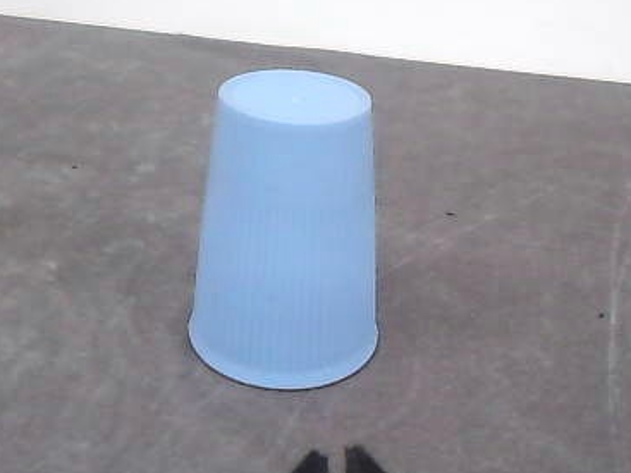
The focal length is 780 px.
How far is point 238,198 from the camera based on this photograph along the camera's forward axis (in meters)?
0.28

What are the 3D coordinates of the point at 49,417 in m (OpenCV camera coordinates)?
(-0.099, 0.067, 0.288)

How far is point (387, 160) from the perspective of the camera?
510mm

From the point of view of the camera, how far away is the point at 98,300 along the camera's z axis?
1.165ft

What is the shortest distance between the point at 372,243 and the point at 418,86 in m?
0.36

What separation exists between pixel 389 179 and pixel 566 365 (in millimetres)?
189

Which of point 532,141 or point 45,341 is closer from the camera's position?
point 45,341

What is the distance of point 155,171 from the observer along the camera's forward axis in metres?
0.47

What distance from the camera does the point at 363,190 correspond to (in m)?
0.29

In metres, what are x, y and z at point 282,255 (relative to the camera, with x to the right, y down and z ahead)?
(-0.012, 0.007, 0.285)

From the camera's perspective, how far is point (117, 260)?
0.38 metres

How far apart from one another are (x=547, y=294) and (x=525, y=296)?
0.040ft

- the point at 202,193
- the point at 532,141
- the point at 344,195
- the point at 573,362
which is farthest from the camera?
the point at 532,141

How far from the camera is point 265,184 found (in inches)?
10.87

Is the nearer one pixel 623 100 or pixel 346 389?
pixel 346 389

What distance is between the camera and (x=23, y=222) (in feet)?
1.35

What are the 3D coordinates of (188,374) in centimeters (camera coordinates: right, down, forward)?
(-5.2, 5.6, 31.4)

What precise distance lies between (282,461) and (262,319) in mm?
55

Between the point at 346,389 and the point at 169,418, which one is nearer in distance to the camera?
the point at 169,418

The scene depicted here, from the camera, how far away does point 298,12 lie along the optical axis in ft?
2.30

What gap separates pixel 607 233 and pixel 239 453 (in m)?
0.27

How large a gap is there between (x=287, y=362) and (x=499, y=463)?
0.09 m

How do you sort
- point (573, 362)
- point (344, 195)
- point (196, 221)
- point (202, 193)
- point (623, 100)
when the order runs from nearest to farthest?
point (344, 195), point (573, 362), point (196, 221), point (202, 193), point (623, 100)
